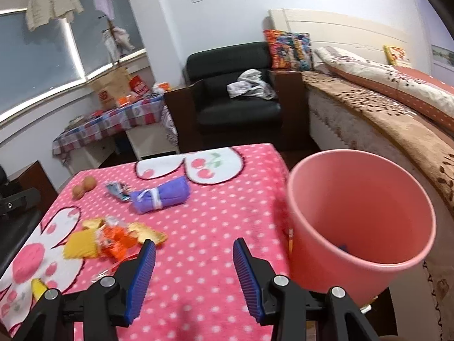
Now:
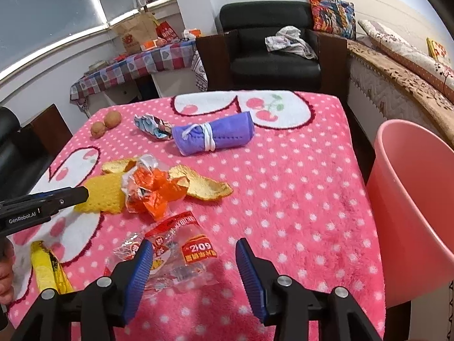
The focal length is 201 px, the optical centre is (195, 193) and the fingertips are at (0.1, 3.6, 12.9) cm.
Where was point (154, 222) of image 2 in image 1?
[117, 262]
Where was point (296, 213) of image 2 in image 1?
[215, 249]
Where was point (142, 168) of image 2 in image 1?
[108, 225]
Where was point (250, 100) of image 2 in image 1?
[194, 161]
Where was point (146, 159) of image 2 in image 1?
[111, 219]
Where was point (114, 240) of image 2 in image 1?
[93, 275]
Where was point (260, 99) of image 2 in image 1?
[203, 159]
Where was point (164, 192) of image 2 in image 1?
[123, 241]
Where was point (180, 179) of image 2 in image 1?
[131, 232]
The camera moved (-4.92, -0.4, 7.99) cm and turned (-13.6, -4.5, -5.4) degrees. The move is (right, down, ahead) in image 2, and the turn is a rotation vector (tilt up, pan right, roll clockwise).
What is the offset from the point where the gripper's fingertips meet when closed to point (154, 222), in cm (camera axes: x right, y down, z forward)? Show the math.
In image 1: (117, 262)
Lens distortion: too large to triangulate
Depth ≈ 18.6 cm
Right of the camera ≈ -4.0 cm
Down from the camera ≈ 2.7 cm
From the fingertips = (right, down, depth) − fingertips = (-4.0, 2.7, 18.6) − (0.1, 3.6, 12.9) = (-4.1, -0.9, 5.7) cm
Would closing now pinch that exact spot? no
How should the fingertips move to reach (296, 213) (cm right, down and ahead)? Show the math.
In image 1: (215, 249)
Lens distortion: too large to triangulate
Depth ≈ 15.5 cm
Right of the camera ≈ 8.6 cm
Down from the camera ≈ 1.7 cm
From the fingertips = (right, down, depth) − fingertips = (8.6, 1.7, 15.5) − (0.1, 3.6, 12.9) = (8.5, -1.9, 2.6) cm
Would closing now pinch that exact spot? no
